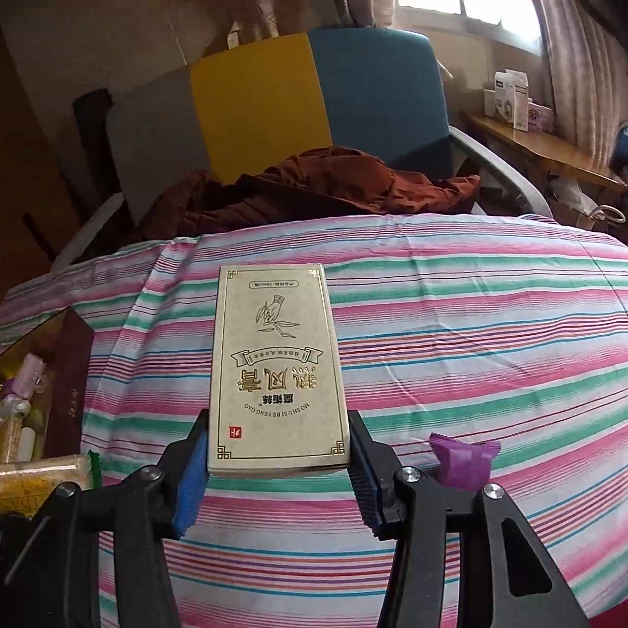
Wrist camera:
Question: Relative to the flat cream box at (278, 367), tell me if the open box at (70, 382) is right or left in the image.
Answer: left

Question: Regarding the picture, is the brown garment at (319, 189) down or up from the flat cream box at (278, 367)?
Answer: up

Question: Horizontally in the photo, is the path from the brown garment at (319, 189) to the open box at (70, 382) to the right or to the left?
Answer: left

